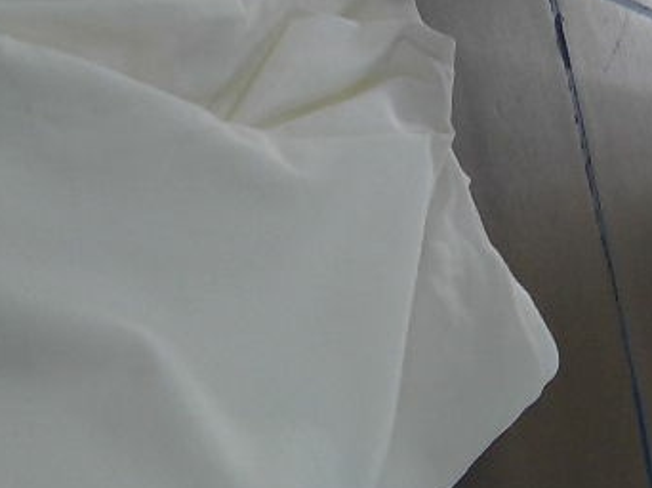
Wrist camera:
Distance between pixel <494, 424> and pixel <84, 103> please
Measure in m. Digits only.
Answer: 0.253
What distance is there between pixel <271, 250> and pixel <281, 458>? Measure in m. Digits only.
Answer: 0.065
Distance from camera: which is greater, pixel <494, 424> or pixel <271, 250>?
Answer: pixel <494, 424>
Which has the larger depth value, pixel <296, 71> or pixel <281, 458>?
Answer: pixel <296, 71>
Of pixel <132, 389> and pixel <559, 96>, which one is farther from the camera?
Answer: pixel <559, 96>
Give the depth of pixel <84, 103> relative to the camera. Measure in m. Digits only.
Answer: 0.244
